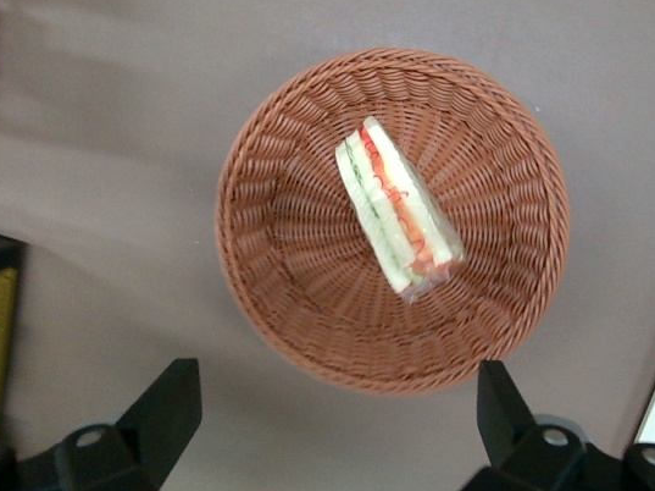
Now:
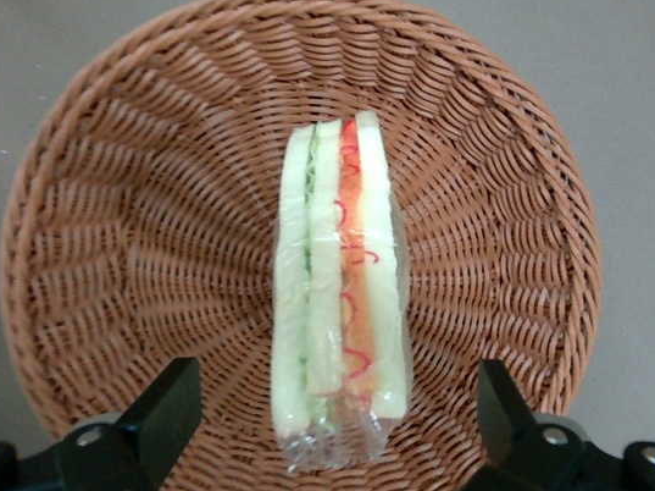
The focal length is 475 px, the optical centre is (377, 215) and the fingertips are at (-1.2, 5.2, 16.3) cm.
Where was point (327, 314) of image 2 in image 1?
[394, 230]
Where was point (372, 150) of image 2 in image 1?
[381, 138]
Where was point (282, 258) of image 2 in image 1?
[362, 217]
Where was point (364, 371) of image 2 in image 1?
[423, 247]
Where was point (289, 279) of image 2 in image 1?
[369, 224]
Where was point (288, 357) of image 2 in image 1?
[386, 258]
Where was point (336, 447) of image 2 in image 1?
[427, 286]
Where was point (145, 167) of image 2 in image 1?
[273, 188]
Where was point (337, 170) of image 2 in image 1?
[368, 159]
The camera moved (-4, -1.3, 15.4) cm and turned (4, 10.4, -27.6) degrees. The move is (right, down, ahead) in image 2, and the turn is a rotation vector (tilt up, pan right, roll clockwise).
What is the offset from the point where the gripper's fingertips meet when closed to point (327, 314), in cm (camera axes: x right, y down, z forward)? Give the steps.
In image 1: (394, 230)
Lens distortion: small
Corrected for the turn = (394, 230) rotated by (-4, -10.4, 27.6) degrees = (293, 248)
Parallax in y = 248 - 314 = -66 px
Pixels from centre = 248 - 215 = 33 px
Depth = (focal length * move down - pixels from centre * move ahead) / parallax = (475 * (-1.3) - 33 * 15.4) / (-66) = (-617.5 - 508.2) / (-66) = -1125.7 / (-66) = 17.1 cm
Right of the camera = (x - centre x) * depth / focal length = (327 - 377) * 17.1 / 475 = -1.8 cm
Down from the camera = (y - centre y) * depth / focal length = (314 - 215) * 17.1 / 475 = 3.6 cm
Offset = (right, down, depth) - fingertips = (-1.8, 3.6, 17.1) - (-1.2, 5.2, 16.3) = (-0.6, -1.6, 0.8) cm
Would the fingertips close on that exact spot? maybe
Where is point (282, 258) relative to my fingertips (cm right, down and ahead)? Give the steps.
In image 1: (362, 217)
Lens distortion: small
Corrected for the turn = (362, 217) rotated by (-4, -10.4, 27.6) degrees = (270, 221)
Parallax in y = 221 - 258 = -37 px
Pixels from centre = 221 - 215 = 6 px
Depth = (focal length * move down - pixels from centre * move ahead) / parallax = (475 * (-1.3) - 6 * 15.4) / (-37) = (-617.5 - 92.4) / (-37) = -709.9 / (-37) = 19.2 cm
Right of the camera = (x - centre x) * depth / focal length = (282 - 377) * 19.2 / 475 = -3.8 cm
Down from the camera = (y - centre y) * depth / focal length = (258 - 215) * 19.2 / 475 = 1.7 cm
Offset = (right, down, depth) - fingertips = (-3.8, 1.7, 19.2) - (-1.2, 5.2, 16.3) = (-2.6, -3.5, 2.9) cm
Would the fingertips close on that exact spot? no
